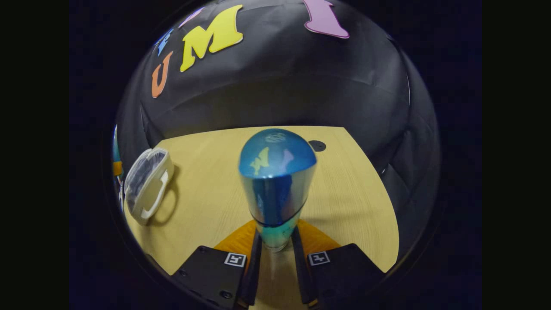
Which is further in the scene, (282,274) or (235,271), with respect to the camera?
(282,274)

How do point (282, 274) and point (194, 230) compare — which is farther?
point (194, 230)

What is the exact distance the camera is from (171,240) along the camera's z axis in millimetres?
171

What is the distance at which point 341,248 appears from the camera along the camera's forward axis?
74mm

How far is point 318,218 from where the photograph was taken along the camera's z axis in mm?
202

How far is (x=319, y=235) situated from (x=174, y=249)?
9.32 inches

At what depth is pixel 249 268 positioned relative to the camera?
0.214ft

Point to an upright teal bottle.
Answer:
[275, 184]

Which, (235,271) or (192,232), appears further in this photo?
(192,232)

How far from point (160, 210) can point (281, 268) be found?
27.9cm

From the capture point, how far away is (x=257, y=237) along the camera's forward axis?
0.106 metres

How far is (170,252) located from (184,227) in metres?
0.069

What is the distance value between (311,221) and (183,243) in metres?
0.222

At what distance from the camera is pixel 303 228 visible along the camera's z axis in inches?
4.54

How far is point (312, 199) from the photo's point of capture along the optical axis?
236 mm

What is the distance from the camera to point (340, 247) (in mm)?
75

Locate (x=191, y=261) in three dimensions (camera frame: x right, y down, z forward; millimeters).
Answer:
(-51, 67, 58)

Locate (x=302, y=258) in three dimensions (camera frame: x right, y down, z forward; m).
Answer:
(0.020, 0.068, 0.074)
